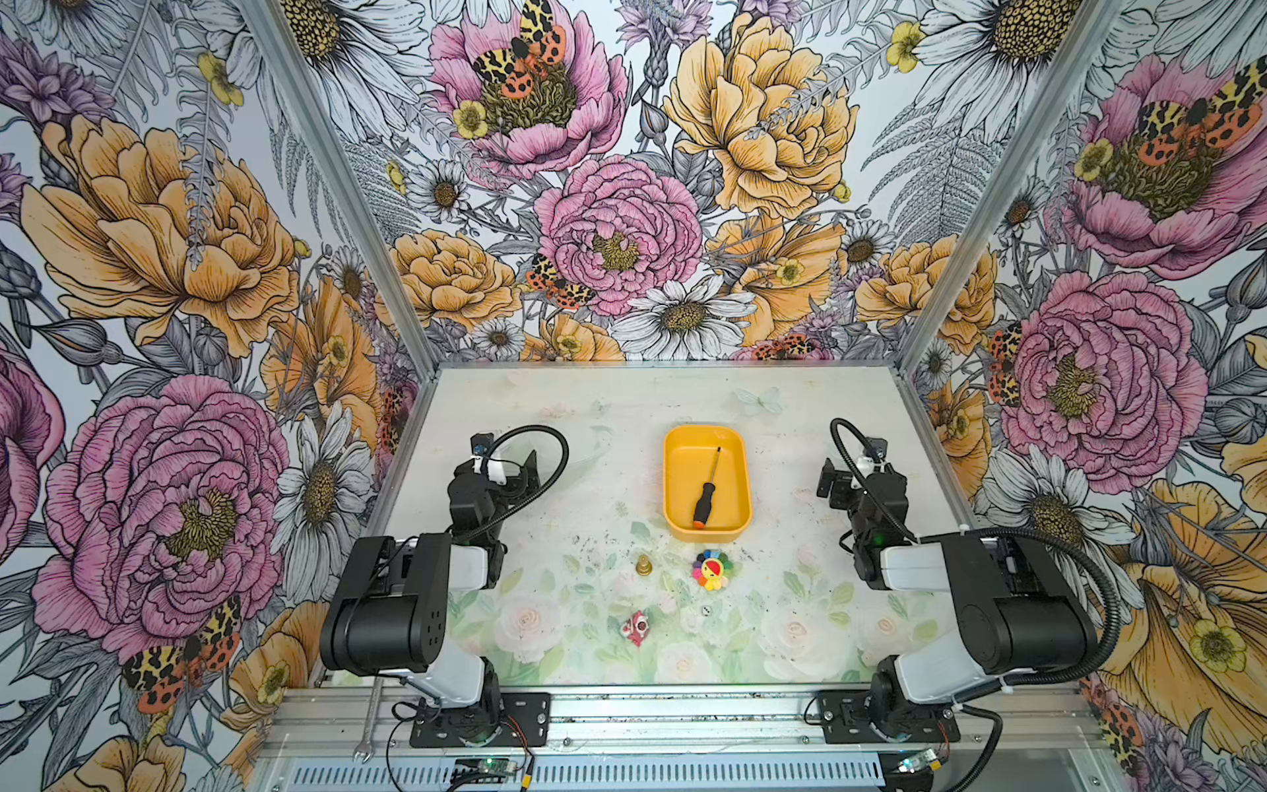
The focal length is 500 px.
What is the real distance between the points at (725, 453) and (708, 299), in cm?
35.0
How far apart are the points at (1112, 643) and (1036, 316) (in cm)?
63.8
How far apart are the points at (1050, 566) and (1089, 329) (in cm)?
47.9
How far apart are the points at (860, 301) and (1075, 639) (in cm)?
83.1
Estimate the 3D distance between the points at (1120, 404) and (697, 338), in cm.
77.4
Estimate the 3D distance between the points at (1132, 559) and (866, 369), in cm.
64.7
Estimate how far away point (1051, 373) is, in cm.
83.7
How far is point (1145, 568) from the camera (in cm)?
68.4
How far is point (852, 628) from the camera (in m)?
0.85
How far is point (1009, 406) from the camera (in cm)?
93.4
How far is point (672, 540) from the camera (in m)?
0.94
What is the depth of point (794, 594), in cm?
87.8
